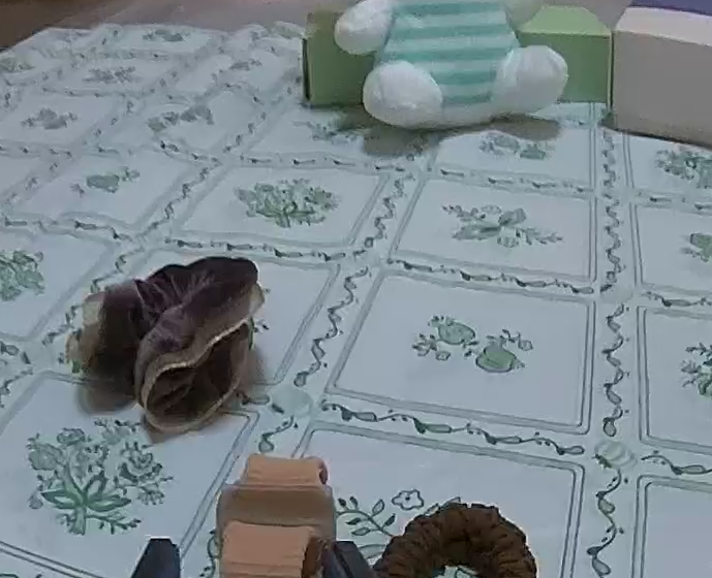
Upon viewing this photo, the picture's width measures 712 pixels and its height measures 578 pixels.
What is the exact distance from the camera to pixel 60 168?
40.2 centimetres

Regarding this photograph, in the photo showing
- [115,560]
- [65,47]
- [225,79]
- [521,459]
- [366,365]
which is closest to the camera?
[115,560]

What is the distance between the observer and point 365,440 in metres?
0.224

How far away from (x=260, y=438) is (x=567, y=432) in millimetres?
93

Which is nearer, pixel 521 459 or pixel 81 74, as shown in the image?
pixel 521 459

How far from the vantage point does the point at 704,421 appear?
22.5cm

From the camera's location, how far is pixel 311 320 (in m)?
0.275

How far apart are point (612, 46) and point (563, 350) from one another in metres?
0.222

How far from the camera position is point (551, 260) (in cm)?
30.4

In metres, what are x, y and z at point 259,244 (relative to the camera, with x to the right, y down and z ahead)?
(-0.040, -0.019, 0.321)

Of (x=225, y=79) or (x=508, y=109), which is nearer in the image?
(x=508, y=109)

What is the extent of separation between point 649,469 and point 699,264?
0.399 feet

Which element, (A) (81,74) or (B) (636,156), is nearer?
(B) (636,156)

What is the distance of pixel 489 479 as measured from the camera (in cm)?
21.0

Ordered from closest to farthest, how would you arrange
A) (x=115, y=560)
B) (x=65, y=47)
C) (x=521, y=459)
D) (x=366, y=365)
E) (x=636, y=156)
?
1. (x=115, y=560)
2. (x=521, y=459)
3. (x=366, y=365)
4. (x=636, y=156)
5. (x=65, y=47)

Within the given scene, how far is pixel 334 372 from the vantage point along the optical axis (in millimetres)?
251

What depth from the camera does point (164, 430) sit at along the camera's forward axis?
230mm

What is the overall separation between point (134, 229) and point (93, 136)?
0.130 metres

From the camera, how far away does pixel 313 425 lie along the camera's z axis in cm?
23.1

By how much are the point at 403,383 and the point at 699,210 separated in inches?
7.26

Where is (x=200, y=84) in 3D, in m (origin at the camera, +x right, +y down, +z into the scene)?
(-0.100, -0.138, 0.497)

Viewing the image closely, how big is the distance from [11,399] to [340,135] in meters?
0.238

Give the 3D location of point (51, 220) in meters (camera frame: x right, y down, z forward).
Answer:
(-0.145, -0.035, 0.350)
